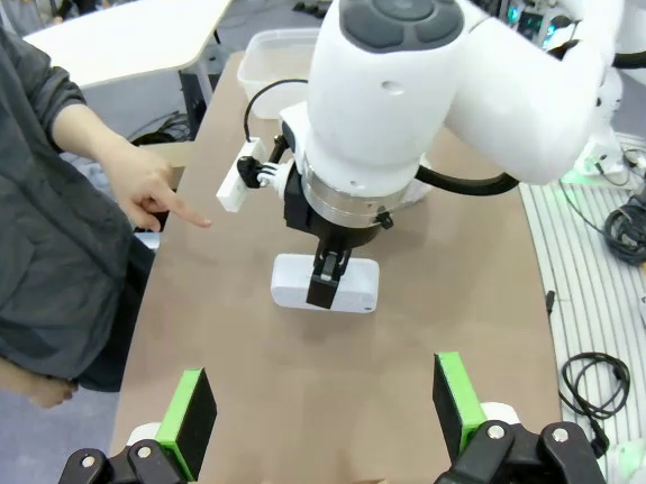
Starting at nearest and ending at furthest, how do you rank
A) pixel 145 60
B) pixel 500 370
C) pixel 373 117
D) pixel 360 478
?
pixel 373 117 < pixel 360 478 < pixel 500 370 < pixel 145 60

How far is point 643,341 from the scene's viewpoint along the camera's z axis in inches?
24.41

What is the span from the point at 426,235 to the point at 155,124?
2.090 metres

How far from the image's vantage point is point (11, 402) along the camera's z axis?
50.87 inches

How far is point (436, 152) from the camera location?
71.1 cm

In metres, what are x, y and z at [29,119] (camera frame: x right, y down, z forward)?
(-0.444, -0.191, 0.489)

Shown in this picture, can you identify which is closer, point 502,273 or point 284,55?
point 502,273

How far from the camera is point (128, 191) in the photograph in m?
0.498

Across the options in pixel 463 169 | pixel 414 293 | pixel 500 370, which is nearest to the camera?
pixel 500 370

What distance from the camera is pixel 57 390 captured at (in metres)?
0.595

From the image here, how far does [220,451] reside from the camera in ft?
1.468

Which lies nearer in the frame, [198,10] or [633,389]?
[633,389]

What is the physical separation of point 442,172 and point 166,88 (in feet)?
7.612

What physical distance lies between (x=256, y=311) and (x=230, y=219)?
16.9 cm

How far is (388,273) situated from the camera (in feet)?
1.901

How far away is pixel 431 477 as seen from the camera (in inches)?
16.61

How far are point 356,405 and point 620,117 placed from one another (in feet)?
9.196

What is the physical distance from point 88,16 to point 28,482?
188.6 cm

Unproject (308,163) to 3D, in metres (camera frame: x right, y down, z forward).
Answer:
(-0.011, -0.060, 0.306)

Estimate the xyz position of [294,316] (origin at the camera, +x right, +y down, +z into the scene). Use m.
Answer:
(-0.038, 0.101, 0.548)

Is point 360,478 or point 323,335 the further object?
point 323,335

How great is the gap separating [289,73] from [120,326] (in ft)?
2.171

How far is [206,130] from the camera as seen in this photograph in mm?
767
